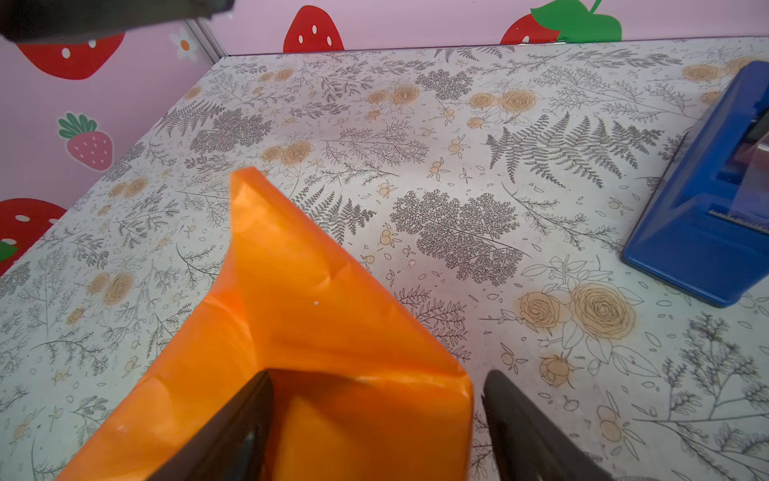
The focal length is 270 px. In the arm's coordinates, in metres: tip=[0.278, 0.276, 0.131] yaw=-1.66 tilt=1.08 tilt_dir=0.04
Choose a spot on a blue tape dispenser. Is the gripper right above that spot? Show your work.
Blue tape dispenser: at (698, 241)
Going straight down, the gripper lands at: (377, 388)
Gap right in the picture ≈ 0.183 m
Gap up in the picture ≈ 0.076 m
Picture right, in the arm's axes = (cos(yaw), sin(yaw)) = (cos(-1.66), sin(-1.66)) = (-0.089, -0.996)
Picture up, in the arm's axes = (-sin(yaw), cos(yaw)) = (0.996, -0.089)
Move = gap right × picture right + gap up × picture up = 0.183 × (-0.089, -0.996) + 0.076 × (0.996, -0.089) = (0.059, -0.189) m
Goal = tip + move = (0.278, 0.276) + (0.059, -0.189) = (0.337, 0.087) m
Length of the move = √(0.059² + (-0.189)²) = 0.198 m
Lined up (within 0.02 m)? 0.198 ≥ 0.02, so no
